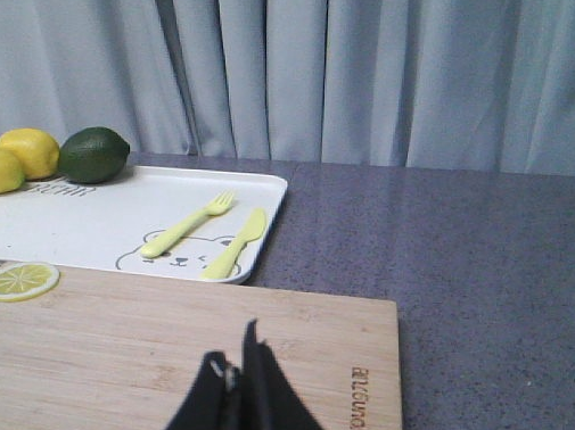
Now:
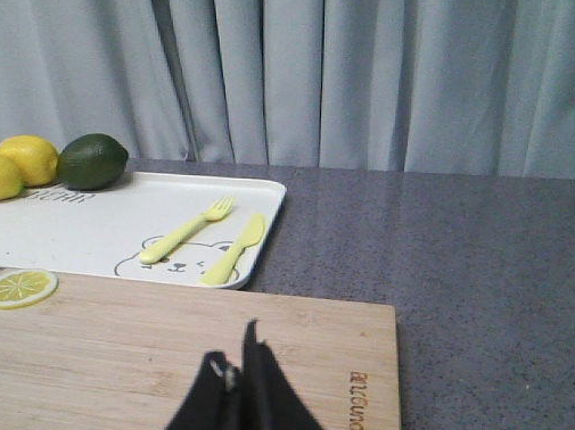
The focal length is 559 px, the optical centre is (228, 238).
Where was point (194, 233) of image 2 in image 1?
[195, 228]
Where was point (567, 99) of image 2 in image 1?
[571, 96]
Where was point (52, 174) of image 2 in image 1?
[54, 167]
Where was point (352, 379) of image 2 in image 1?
[353, 374]
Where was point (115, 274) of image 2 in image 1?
[117, 268]
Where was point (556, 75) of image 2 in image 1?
[560, 72]
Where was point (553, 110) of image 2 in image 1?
[557, 107]
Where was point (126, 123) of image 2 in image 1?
[128, 117]
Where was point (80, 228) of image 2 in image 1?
[81, 221]
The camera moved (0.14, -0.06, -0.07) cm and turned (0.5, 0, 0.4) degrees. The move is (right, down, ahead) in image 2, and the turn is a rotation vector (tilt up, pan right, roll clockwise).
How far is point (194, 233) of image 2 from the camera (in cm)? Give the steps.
In image 1: (195, 228)
Lens distortion: small
With the camera's turn undone = (195, 228) rotated by (-0.5, 0, -0.4) degrees = (195, 233)
Shift in x = 195 - 194 = 1 px, too small to triangulate
Depth by eye ≈ 57.4 cm
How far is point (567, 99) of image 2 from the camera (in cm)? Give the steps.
In image 1: (571, 96)
Lens distortion: small
With the camera's turn undone = (571, 96) rotated by (-0.5, 0, -0.4) degrees = (569, 99)
Shift in x = 569 - 567 = 2 px, too small to triangulate
Depth by eye ≈ 66.2 cm
